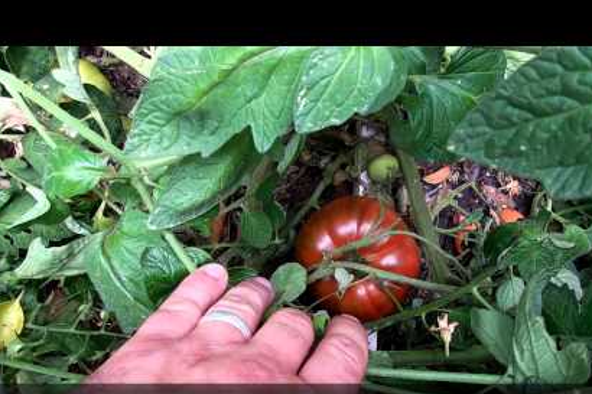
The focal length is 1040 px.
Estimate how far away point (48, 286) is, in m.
0.725
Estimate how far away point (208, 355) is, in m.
0.563
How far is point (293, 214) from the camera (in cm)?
79.1
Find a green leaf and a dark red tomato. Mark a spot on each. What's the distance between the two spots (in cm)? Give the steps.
Green leaf: at (256, 93), depth ≈ 53.7 cm
Dark red tomato: at (377, 254), depth ≈ 73.0 cm
Offset across the image ≈ 11.4 cm
Depth offset = 73.0 − 53.7 = 19.3 cm
Distance = √(offset across the image² + depth offset²) = √(11.4² + 19.3²) = 22.4 cm
